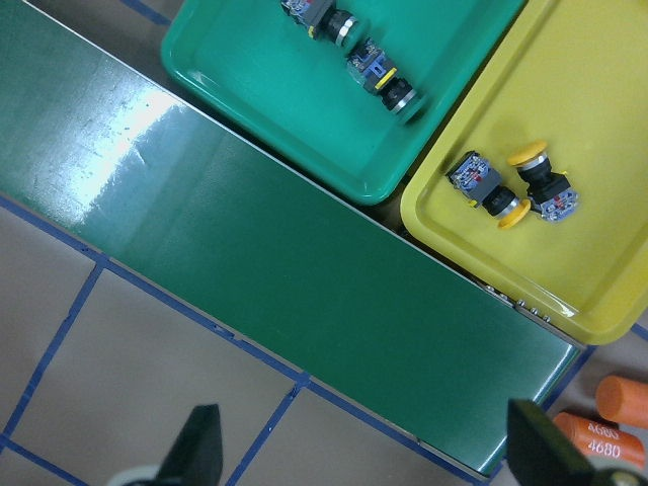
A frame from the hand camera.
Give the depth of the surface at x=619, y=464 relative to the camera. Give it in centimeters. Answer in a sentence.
Its depth is about 47.3 cm.

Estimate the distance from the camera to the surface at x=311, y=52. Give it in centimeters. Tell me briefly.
Somewhere near 45.1 cm.

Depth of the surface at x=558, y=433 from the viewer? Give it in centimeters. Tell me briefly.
Estimated at 12.1 cm.

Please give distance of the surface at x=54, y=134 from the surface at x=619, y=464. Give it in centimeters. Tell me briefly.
Estimated: 62.1 cm.

